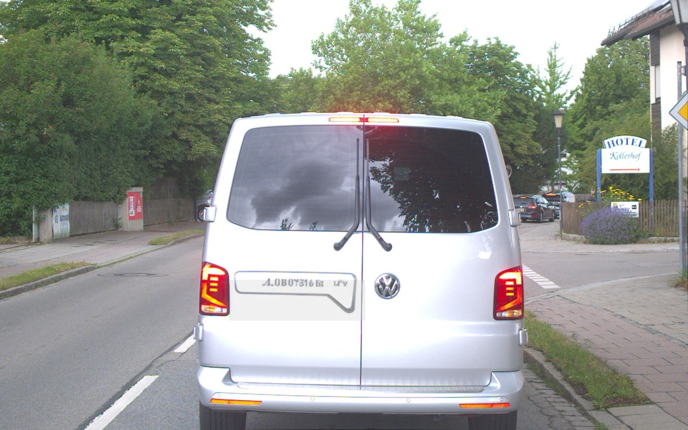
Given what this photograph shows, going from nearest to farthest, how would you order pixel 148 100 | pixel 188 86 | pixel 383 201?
pixel 383 201, pixel 148 100, pixel 188 86

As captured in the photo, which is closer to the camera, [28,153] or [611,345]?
[611,345]

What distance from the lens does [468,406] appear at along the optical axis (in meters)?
6.35

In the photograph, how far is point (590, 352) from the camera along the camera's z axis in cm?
1072

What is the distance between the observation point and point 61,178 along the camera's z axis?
110 feet

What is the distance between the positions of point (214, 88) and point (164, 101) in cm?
265

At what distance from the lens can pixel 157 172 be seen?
4541 cm

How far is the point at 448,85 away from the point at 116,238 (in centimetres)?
4495

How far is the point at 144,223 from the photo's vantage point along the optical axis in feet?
145

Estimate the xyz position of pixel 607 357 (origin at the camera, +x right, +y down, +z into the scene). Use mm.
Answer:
(2324, 1275, 10735)

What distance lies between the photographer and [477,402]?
6.44 m

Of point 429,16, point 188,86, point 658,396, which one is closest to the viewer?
point 658,396

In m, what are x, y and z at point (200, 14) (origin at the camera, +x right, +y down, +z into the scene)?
(-5.37, -7.43, 46.74)

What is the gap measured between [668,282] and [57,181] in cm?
1928

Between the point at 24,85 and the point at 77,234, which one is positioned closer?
the point at 24,85

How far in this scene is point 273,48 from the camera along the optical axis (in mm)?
47669

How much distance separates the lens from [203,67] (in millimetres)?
45591

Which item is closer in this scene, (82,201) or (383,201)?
(383,201)

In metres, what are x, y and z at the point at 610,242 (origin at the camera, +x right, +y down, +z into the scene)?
(7.07, 0.82, 32.34)

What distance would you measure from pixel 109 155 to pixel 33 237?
6.13 m

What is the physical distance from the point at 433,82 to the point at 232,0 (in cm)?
3216

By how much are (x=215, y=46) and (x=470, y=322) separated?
40.4m

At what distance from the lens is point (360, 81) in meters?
78.1
